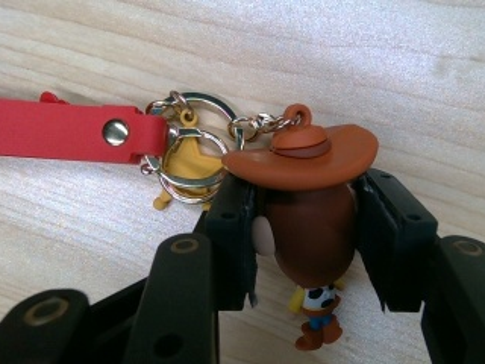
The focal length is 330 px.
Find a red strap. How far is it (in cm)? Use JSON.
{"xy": [52, 129], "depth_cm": 9.5}
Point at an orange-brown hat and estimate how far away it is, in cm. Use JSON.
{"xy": [317, 156], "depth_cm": 7.7}
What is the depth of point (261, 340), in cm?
11.5
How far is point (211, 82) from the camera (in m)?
0.106
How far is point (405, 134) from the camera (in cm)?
10.8
